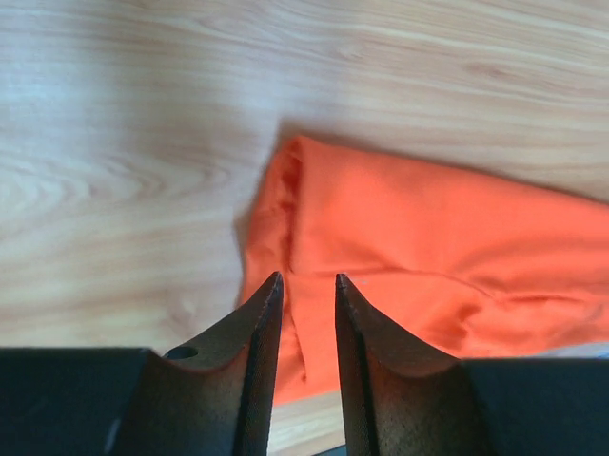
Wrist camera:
[request] Range to point (487, 237)? Tell me briefly.
[reply] About 26.9 cm.
[request] Please tell me the depth of the orange cloth at (428, 228) as seen from the camera. Answer in a sentence.
[reply] It's 23.6 cm away.
[request] Is point (351, 173) at a shallower depth than point (250, 52)?
[reply] No
[request] Range to point (263, 406)? Tell me briefly.
[reply] Somewhere near 8.8 cm.
[request] How far apart are the orange cloth at (428, 228) and point (250, 52) in real space, point to point? Tell me briefly.
[reply] Around 15.2 cm, point to point.
